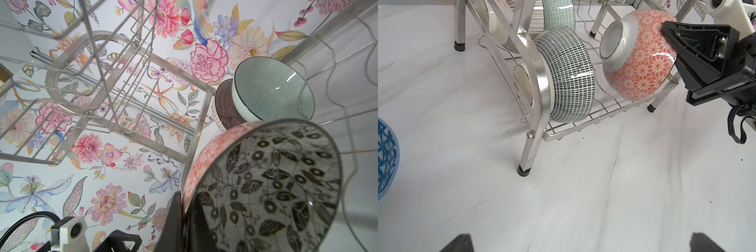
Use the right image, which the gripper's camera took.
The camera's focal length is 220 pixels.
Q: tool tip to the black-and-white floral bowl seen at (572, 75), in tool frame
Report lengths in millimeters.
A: 8 mm to the left, 21 mm up, 167 mm forward.
